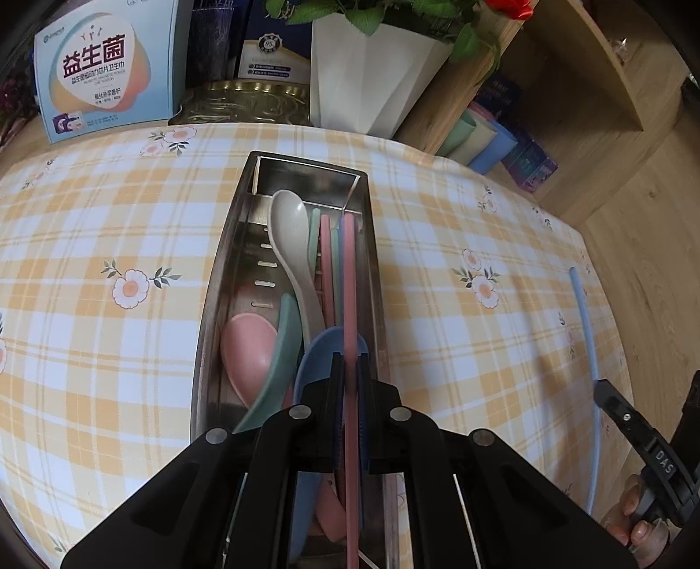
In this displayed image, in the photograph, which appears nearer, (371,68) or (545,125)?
(371,68)

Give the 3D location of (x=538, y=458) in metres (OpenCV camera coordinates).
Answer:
(0.185, 0.169, 0.176)

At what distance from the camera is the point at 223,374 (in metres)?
0.13

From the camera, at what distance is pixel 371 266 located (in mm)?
165

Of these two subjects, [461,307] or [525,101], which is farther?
[525,101]

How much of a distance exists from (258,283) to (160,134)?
0.23 m

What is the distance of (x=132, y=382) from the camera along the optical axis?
0.381 ft

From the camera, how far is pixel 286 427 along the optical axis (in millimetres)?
70

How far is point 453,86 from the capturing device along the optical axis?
24.3cm

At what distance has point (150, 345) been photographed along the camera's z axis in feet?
0.43

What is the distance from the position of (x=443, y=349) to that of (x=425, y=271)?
2.80 inches

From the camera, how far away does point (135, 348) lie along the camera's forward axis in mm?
126

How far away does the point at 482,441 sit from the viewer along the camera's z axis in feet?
0.20

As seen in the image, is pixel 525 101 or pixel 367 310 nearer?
pixel 367 310

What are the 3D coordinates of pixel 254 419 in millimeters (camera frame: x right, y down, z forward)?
(-46, 64, 113)

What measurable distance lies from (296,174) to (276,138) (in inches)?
3.98

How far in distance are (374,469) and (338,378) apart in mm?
39

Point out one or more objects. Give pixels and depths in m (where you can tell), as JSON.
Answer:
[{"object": "spoons", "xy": [287, 245], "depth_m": 0.169}, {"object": "pink chopstick", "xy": [349, 271]}, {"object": "steel tray", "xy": [210, 306], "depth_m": 0.120}]
